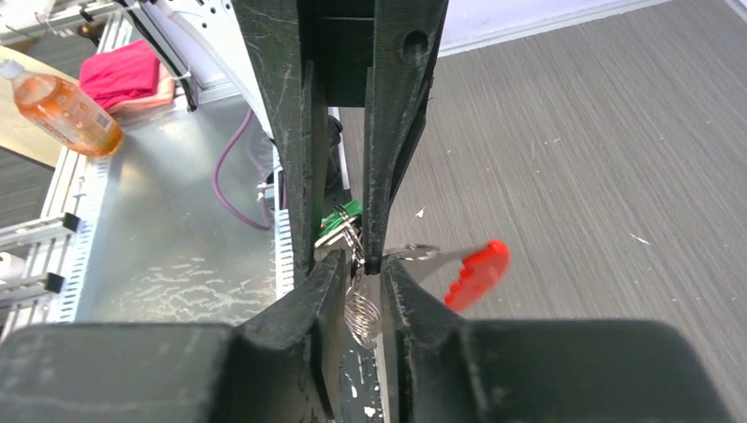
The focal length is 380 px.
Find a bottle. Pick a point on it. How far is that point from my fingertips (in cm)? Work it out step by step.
Where the fingertips would meet: pixel (361, 262), depth ≈ 14.9 cm
Bottle: pixel (53, 103), depth ≈ 63.4 cm
Forward = object depth − fingertip depth = 63.4 − 14.9 = 48.5 cm
Right of the fingertips ≈ -52.8 cm
Down from the fingertips ≈ -20.8 cm
Total distance = √(forward² + right² + down²) = √(48.5² + (-52.8)² + (-20.8)²) = 74.7 cm
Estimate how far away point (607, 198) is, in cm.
53.3
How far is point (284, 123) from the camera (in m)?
0.121
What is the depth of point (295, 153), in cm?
12.5
